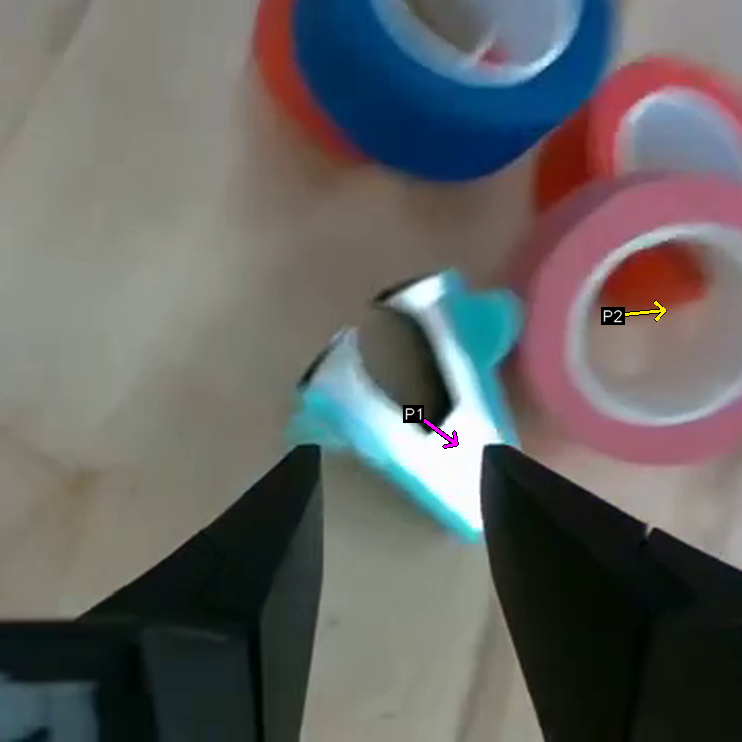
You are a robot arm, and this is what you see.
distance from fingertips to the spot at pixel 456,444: 2.9 centimeters
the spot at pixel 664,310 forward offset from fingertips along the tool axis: 7.9 centimeters
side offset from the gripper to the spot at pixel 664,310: right by 7.3 centimeters
